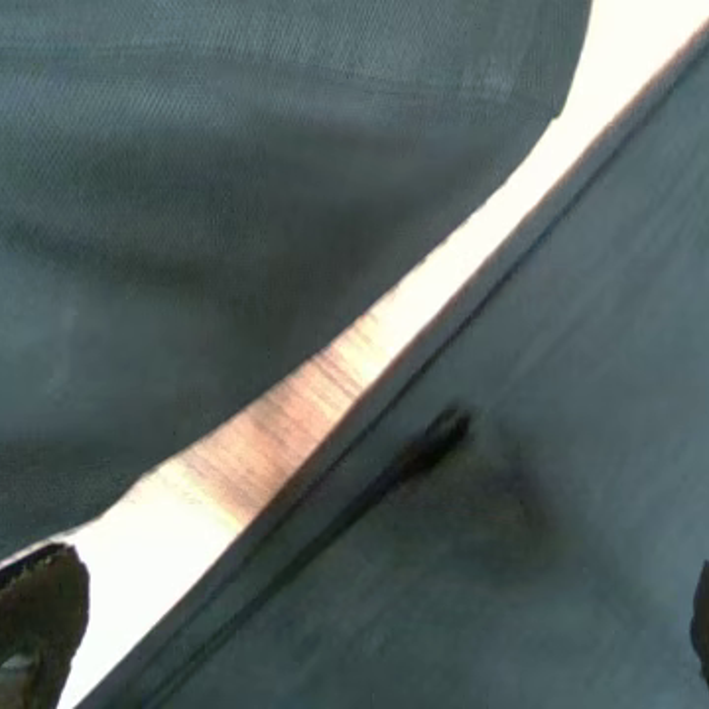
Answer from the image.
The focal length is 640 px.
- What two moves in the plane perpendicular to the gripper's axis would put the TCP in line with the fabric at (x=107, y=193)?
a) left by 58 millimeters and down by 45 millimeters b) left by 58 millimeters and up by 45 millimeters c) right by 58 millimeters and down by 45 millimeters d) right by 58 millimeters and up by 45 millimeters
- b
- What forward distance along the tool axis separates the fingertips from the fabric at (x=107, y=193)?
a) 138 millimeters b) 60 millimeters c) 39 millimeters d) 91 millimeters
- b
